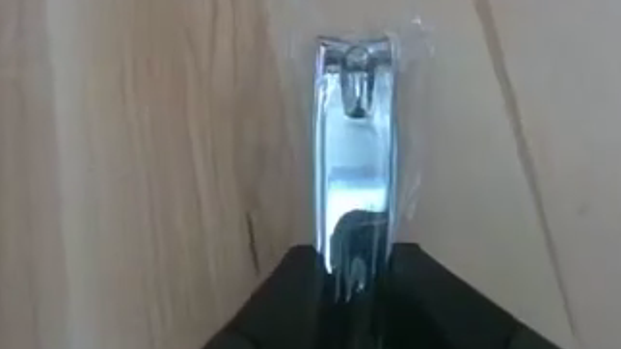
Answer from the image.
How far away does the silvery nail clipper at (355, 139) sit from the point where this was shot? A rough figure will do.
about 11 centimeters
How far does the point at (585, 182) lie from the point of view of this shot? A rough figure will do.
about 12 centimeters
Give me the range from the camera to the point at (301, 336). A rough figure will do.
about 7 centimeters
The silvery nail clipper at (355, 139) to the point at (585, 182), how far? A rough figure will do.
about 4 centimeters
